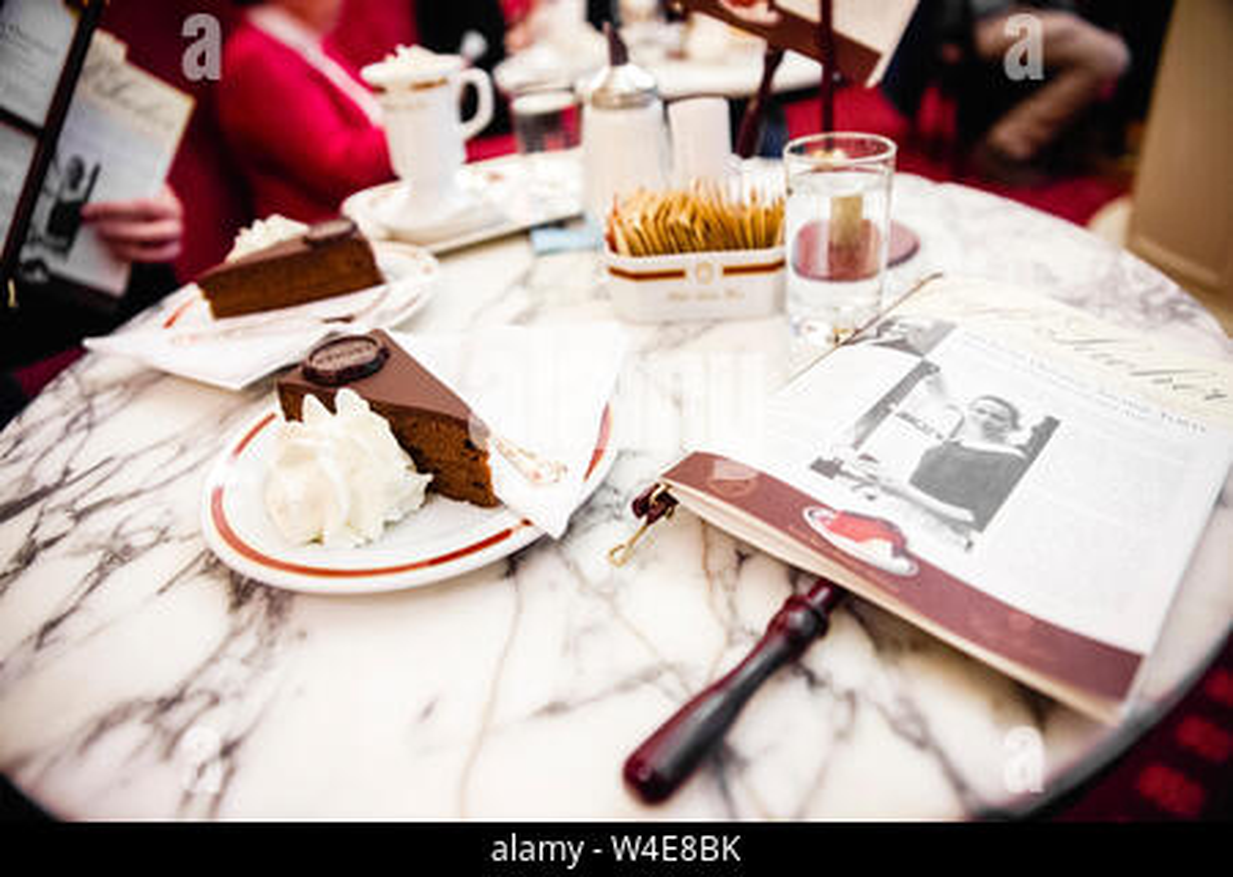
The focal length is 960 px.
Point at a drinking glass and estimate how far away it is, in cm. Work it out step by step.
Pixel: (837, 234)
Edges: (826, 346), (845, 135)
Apparent span = √((845 − 826)² + (346 − 135)²) = 212 px
Actual span ≈ 12.0 cm
Distance = focal length × actual span / apparent span = 960 × 12.0 / 212 = 54.3 cm
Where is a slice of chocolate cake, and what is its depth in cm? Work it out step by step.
Pixel: (404, 409)
Edges: (316, 349), (500, 502)
Apparent span = √((500 − 316)² + (502 − 349)²) = 239 px
Actual span ≈ 10.8 cm
Distance = focal length × actual span / apparent span = 960 × 10.8 / 239 = 43.4 cm
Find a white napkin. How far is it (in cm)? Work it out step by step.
Pixel: (215, 349)
Edges: (86, 346), (349, 330)
Apparent span = √((349 − 86)² + (346 − 330)²) = 263 px
Actual span ≈ 15.6 cm
Distance = focal length × actual span / apparent span = 960 × 15.6 / 263 = 56.9 cm
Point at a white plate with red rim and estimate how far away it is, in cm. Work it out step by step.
Pixel: (376, 560)
Edges: (201, 522), (584, 500)
Apparent span = √((584 − 201)² + (522 − 500)²) = 384 px
Actual span ≈ 16.1 cm
Distance = focal length × actual span / apparent span = 960 × 16.1 / 384 = 40.3 cm
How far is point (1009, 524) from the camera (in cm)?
38.3
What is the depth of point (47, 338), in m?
0.869
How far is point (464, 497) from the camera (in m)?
0.429
